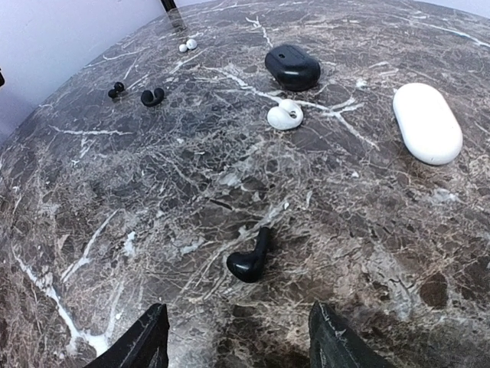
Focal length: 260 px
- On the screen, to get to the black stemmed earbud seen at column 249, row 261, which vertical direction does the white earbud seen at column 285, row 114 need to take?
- Down
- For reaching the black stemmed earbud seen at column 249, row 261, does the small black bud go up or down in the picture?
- Down
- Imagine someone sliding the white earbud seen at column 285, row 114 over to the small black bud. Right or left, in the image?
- Left
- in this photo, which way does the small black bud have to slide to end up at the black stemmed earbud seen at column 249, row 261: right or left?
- Right
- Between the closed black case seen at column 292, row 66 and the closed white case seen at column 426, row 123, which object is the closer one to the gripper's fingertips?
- The closed white case
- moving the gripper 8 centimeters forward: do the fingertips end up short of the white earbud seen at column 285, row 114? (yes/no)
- Yes
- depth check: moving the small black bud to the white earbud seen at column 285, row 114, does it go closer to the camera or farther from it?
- Closer
